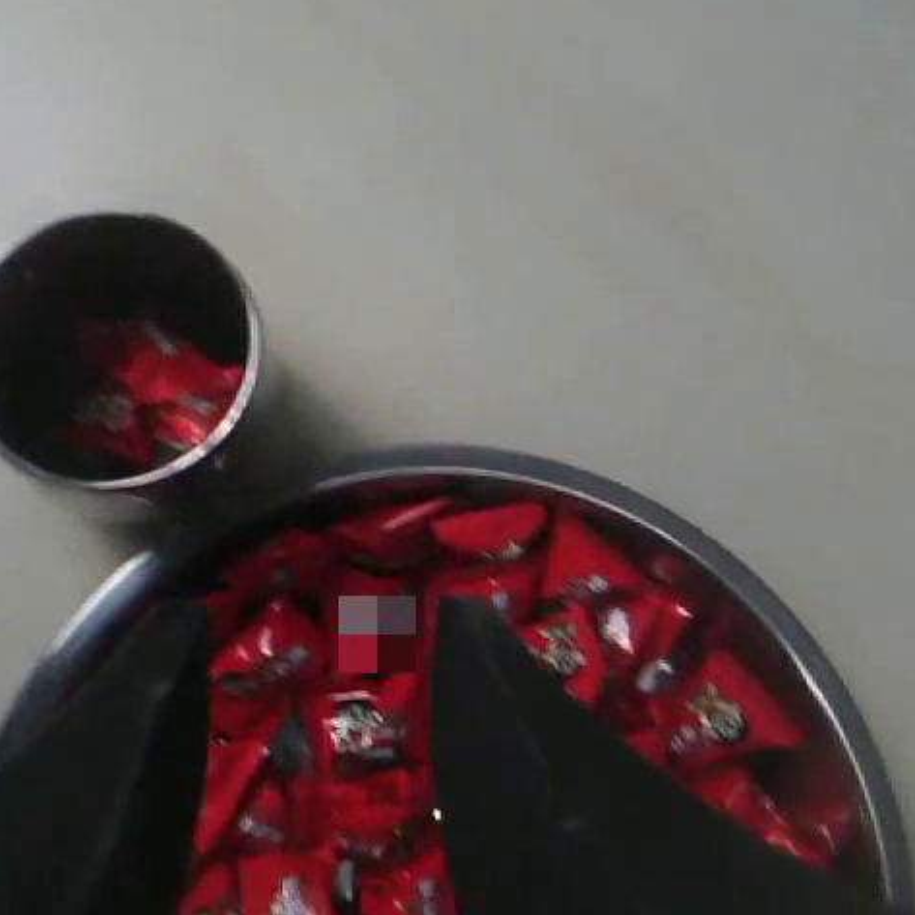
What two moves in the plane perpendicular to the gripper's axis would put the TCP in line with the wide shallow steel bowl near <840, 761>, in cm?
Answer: Move the gripper 13.0 cm to the right and 9.5 cm down.
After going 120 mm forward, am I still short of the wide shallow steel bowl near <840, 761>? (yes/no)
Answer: No.
